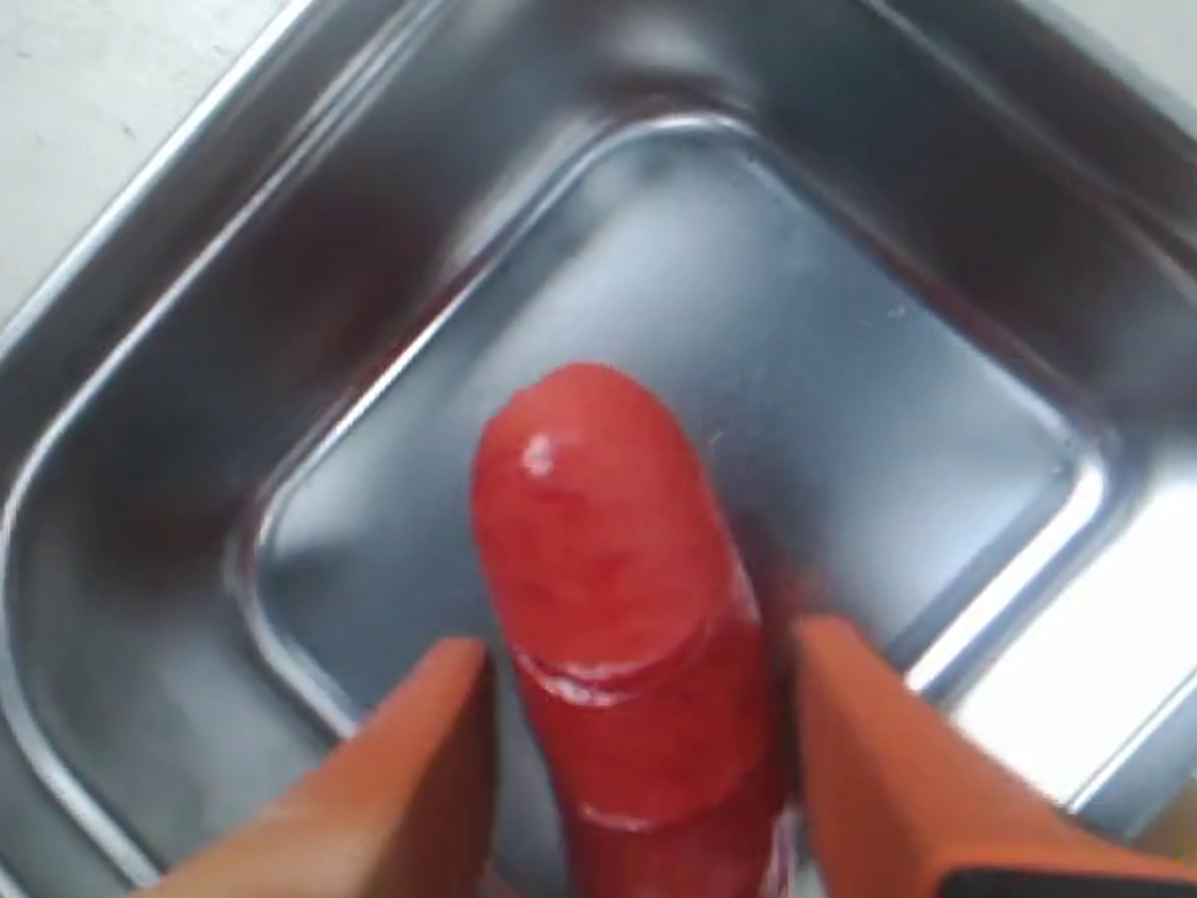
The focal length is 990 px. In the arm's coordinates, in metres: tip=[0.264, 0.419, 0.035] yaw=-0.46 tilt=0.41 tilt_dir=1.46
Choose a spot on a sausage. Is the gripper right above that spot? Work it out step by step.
Sausage: pixel (612, 584)
Where the gripper would land: (652, 717)
Offset right in the picture ≈ -0.002 m
Offset up in the picture ≈ 0.019 m
Picture right, in the arm's axes = (cos(yaw), sin(yaw)) = (cos(-0.46), sin(-0.46)) = (0.896, -0.444)
Picture up, in the arm's axes = (-sin(yaw), cos(yaw)) = (0.444, 0.896)
Move = offset right × picture right + offset up × picture up = -0.002 × (0.896, -0.444) + 0.019 × (0.444, 0.896) = (0.007, 0.018) m
Goal = tip + move = (0.264, 0.419) + (0.007, 0.018) = (0.271, 0.437) m
Distance to move = √(0.007² + 0.018²) = 0.019 m
Lined up (within 0.02 m)? 0.019 < 0.02, so yes
